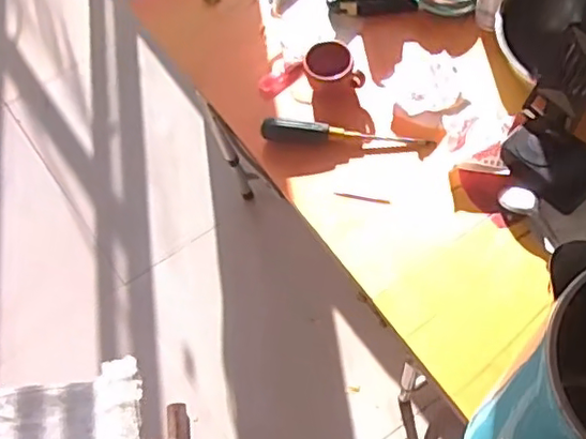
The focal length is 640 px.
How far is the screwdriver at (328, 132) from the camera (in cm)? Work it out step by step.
Opposite edges: (260, 126), (429, 144)
True span across the view ≈ 22.2 cm
Apparent span = √((429 - 260)² + (144 - 126)²) = 170 px
Distance from the camera = focal length · true span / apparent span = 640 · 22.2 / 170 = 83.6 cm
